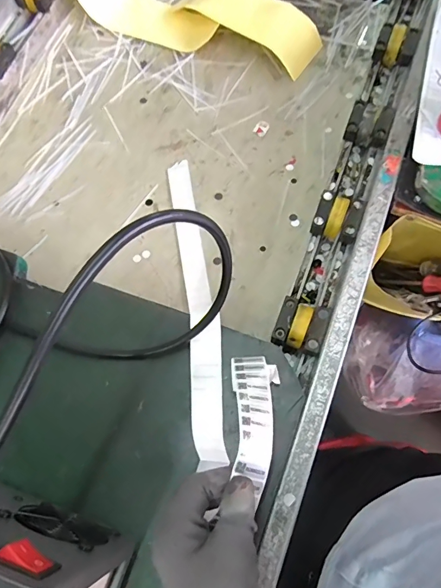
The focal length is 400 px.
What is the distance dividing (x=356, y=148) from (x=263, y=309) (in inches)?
10.40

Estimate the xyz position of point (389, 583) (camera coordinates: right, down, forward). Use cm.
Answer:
(13.7, 23.3, 30.0)

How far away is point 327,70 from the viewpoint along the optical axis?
66.3cm

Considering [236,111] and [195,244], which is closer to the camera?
[195,244]

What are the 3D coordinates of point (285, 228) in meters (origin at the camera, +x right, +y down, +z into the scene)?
(0.086, -0.084, 0.547)

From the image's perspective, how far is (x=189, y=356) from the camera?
38.6 centimetres

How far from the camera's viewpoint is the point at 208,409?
1.188 feet

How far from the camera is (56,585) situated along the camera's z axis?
0.596 feet

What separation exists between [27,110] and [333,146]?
46.9 cm

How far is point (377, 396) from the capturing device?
839 millimetres

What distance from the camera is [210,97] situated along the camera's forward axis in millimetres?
654

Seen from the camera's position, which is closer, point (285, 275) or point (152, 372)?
point (152, 372)

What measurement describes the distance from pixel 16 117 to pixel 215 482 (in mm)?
644

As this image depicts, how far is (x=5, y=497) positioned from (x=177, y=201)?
41.0cm

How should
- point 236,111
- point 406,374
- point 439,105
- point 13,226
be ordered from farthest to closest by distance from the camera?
point 406,374, point 236,111, point 13,226, point 439,105

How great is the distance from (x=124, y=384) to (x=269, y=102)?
0.483m

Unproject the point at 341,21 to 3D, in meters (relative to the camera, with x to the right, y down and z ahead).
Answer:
(0.196, -0.435, 0.710)

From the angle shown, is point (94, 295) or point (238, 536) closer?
point (238, 536)

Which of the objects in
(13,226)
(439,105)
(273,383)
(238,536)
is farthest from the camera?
(13,226)

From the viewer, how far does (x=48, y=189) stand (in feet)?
1.968

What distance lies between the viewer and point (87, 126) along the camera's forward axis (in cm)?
64.7

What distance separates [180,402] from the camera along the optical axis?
1.195ft

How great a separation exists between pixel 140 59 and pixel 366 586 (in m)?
0.770
